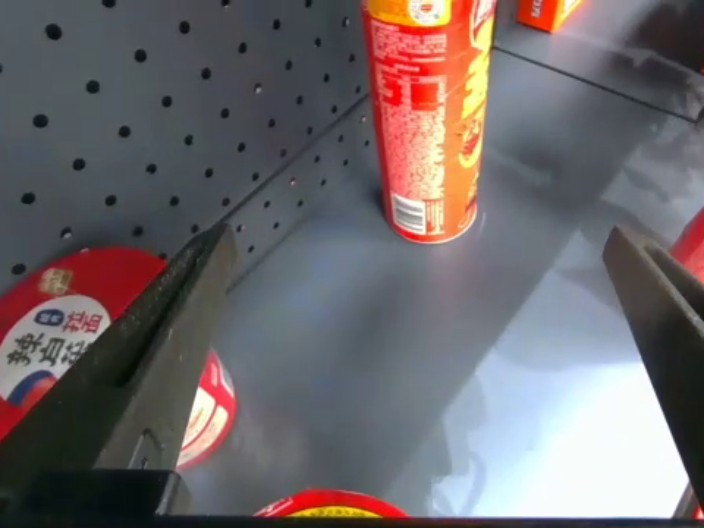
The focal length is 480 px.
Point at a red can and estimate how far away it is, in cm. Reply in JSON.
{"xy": [429, 34], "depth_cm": 21.5}
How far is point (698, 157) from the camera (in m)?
0.360
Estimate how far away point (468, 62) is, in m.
0.233
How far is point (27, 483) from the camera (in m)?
0.062
